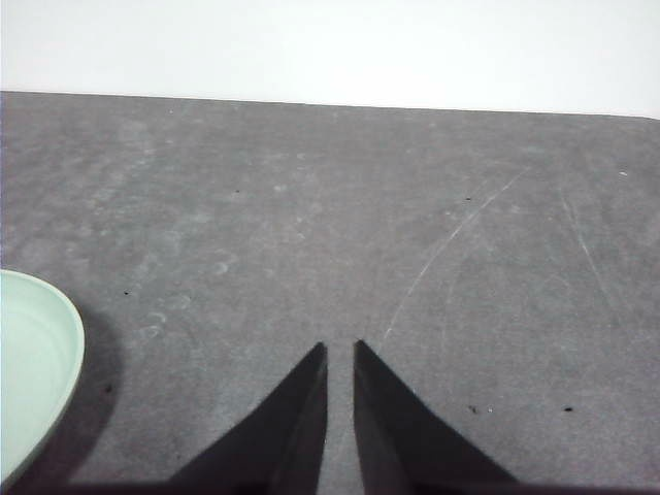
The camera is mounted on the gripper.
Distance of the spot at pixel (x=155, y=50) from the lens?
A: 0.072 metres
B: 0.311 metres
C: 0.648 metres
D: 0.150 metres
C
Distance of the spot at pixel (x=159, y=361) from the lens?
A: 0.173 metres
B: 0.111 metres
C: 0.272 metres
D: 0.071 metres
C
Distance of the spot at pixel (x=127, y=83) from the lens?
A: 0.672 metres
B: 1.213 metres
A
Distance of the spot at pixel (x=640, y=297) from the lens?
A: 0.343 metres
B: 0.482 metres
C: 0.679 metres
A
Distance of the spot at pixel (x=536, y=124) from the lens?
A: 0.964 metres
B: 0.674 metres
B
